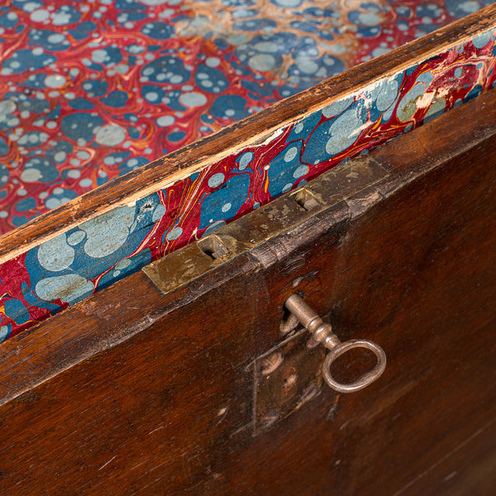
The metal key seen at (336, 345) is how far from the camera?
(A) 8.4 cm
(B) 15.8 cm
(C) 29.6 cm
(C)
